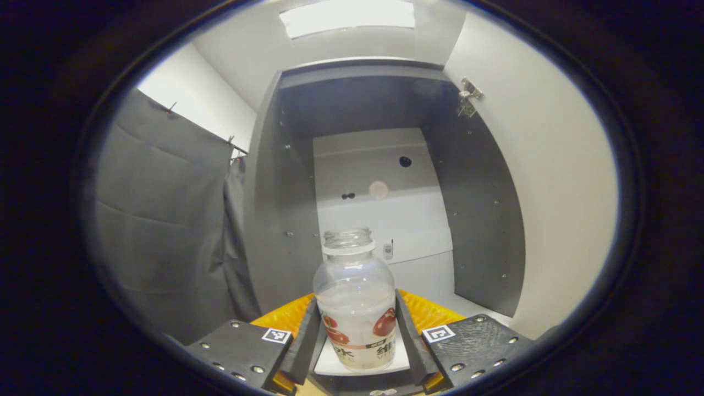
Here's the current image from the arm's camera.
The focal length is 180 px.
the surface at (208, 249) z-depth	66.1 cm
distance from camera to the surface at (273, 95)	24.0 cm
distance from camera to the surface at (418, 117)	45.1 cm
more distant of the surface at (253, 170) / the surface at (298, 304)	the surface at (253, 170)
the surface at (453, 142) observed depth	36.1 cm
